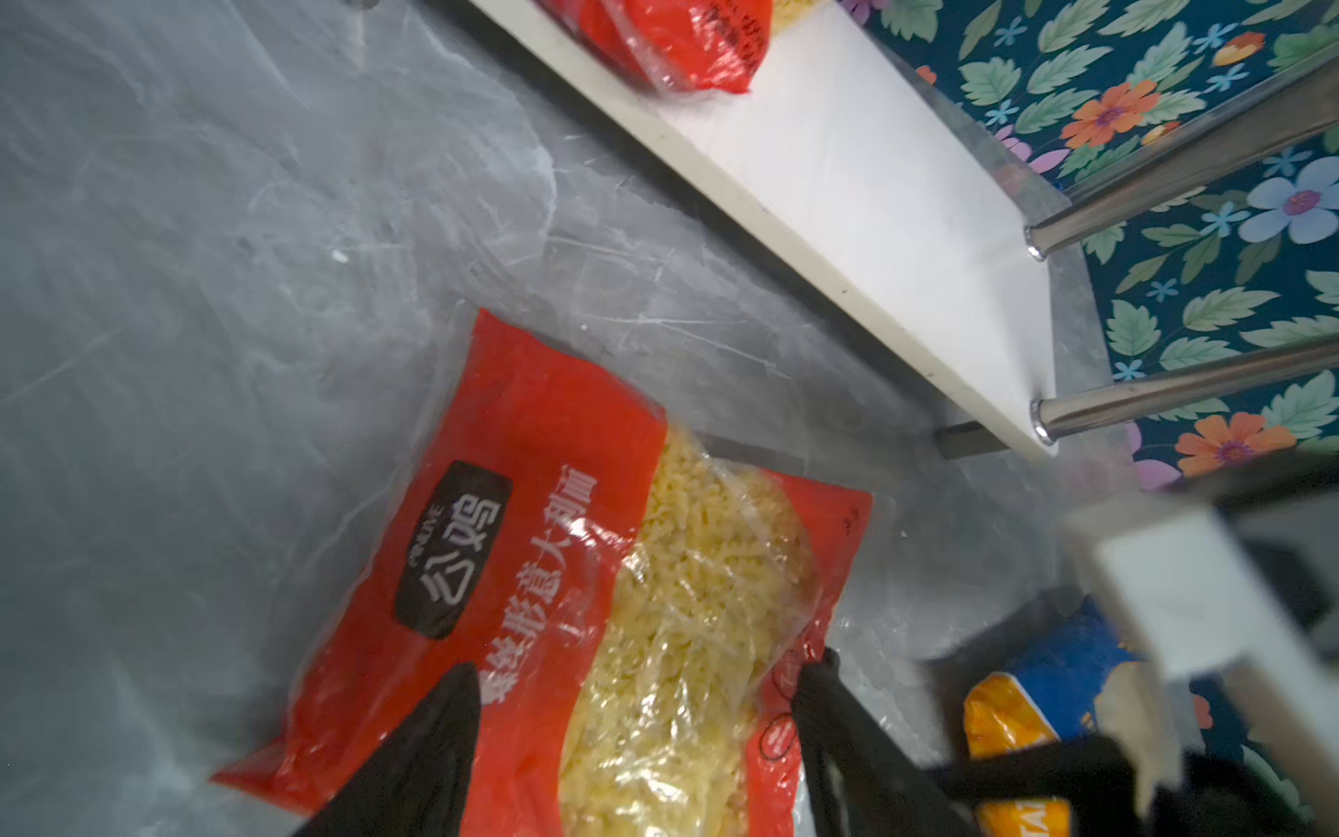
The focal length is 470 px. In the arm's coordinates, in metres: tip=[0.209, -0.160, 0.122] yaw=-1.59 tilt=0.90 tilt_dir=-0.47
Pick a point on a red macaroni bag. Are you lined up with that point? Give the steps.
Red macaroni bag: at (616, 568)
Where the gripper would land if lowered vertically: (537, 654)
Error right in the picture ~ 0.027 m
Error up in the picture ~ 0.026 m
Picture right, in the arm's axes = (cos(yaw), sin(yaw)) = (cos(-1.59), sin(-1.59)) = (-0.019, -1.000)
Picture up, in the arm's axes = (-sin(yaw), cos(yaw)) = (1.000, -0.019)
Move = error right * picture right + error up * picture up = 0.027 * (-0.019, -1.000) + 0.026 * (1.000, -0.019) = (0.025, -0.027) m
Target = tip + move = (0.209, -0.160) + (0.025, -0.027) = (0.234, -0.187) m
Distance to move = sqrt(0.025**2 + (-0.027)**2) = 0.037 m
Lined up (within 0.02 m)? 0.037 >= 0.02, so no
